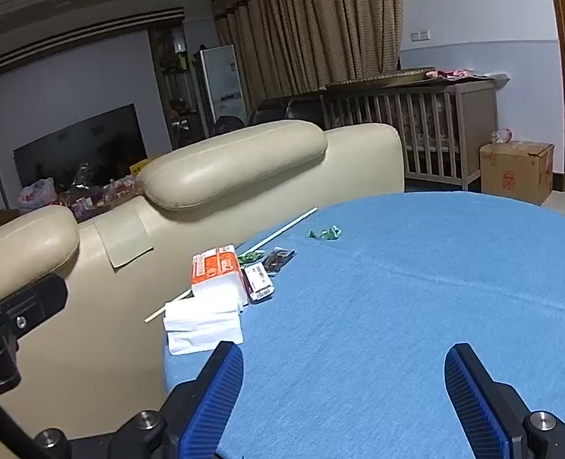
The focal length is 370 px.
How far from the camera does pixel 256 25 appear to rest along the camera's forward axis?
13.094ft

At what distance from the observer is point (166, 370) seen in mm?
526

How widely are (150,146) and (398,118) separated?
3.277 m

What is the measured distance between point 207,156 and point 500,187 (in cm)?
207.7

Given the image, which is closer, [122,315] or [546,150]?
[122,315]

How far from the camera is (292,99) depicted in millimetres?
3858

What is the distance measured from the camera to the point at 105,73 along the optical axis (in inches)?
155.01

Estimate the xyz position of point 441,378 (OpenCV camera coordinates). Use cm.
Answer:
(18.6, 17.9, 38.5)

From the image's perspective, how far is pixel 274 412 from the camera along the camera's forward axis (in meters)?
0.404

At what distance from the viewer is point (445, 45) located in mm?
2482

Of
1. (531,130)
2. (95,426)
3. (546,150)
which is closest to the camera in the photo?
(95,426)

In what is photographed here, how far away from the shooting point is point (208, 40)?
4.635 metres

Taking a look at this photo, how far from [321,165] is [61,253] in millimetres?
726

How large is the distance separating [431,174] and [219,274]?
211.1 centimetres

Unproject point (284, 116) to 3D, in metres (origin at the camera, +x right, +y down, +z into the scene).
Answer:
(0.003, -1.249, 3.945)

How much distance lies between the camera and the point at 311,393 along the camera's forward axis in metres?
0.420

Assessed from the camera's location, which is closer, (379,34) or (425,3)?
(425,3)

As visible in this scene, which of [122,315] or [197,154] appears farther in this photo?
[197,154]

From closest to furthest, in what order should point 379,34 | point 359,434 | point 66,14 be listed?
point 359,434, point 379,34, point 66,14

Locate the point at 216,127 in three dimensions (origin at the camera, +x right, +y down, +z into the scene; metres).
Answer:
(-0.846, -1.269, 4.453)

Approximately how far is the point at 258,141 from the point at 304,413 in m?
0.696

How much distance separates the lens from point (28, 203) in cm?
234.6

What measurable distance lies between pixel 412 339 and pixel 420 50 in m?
2.933
